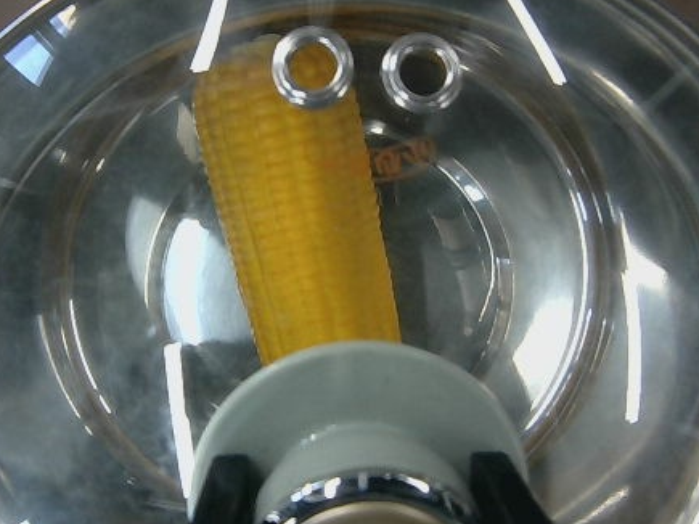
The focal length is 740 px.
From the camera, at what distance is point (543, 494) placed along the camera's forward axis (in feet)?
0.829

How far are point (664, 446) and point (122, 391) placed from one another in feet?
0.581

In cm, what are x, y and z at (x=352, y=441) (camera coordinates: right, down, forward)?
(0.0, 3.3, 14.0)

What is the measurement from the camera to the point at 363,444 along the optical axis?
0.457 ft

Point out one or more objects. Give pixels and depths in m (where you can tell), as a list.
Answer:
- glass [587, 237]
- corn [301, 221]: 0.213 m

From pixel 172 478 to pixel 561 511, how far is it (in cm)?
13.5

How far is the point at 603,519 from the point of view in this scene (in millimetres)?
233

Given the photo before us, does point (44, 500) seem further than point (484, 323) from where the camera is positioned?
No

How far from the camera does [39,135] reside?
174mm

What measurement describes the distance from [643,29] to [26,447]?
20.2cm

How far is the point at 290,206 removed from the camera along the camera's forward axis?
0.693 feet

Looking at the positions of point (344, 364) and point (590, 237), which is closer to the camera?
point (344, 364)

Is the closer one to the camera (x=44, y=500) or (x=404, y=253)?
(x=44, y=500)

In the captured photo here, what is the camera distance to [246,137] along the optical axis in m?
0.204

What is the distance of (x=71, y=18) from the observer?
0.159 meters

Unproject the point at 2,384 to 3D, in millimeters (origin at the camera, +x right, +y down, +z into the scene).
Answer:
(-100, 35, 211)

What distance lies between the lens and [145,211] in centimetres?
25.6
